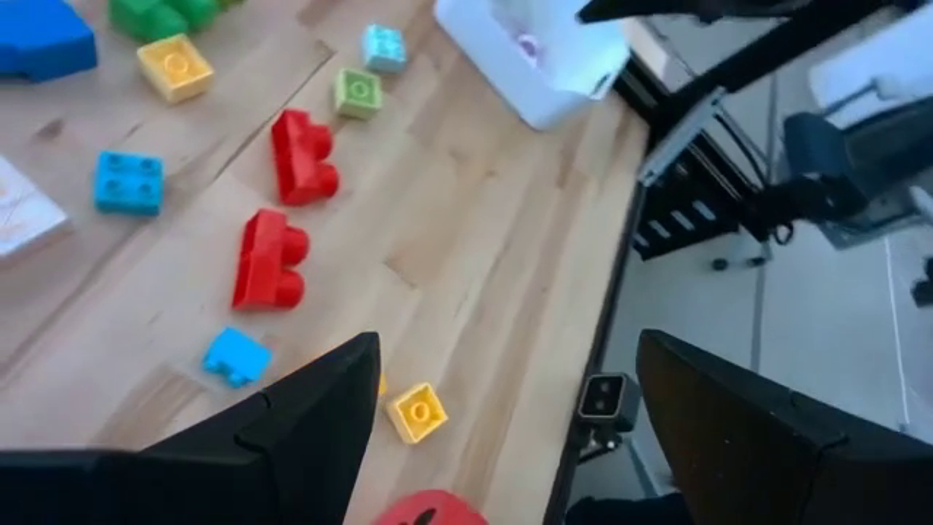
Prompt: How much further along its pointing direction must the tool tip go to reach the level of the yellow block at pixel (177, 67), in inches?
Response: 9.7

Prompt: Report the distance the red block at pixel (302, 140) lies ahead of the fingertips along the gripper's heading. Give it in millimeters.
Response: 252

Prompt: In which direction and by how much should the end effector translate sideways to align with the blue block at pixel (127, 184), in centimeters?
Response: 21.6 to the left

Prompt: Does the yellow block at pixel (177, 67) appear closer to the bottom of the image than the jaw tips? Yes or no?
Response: No.

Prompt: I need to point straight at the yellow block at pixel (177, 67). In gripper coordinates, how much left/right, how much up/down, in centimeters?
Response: 20.9 to the left, 7.4 up

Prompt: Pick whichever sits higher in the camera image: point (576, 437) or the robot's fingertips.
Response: The robot's fingertips.

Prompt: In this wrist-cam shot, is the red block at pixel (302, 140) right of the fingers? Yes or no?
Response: No.

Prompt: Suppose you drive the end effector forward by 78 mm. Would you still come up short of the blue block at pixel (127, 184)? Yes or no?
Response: Yes.

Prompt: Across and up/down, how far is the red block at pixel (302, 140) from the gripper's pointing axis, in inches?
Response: 5.2 to the left, 1.0 up

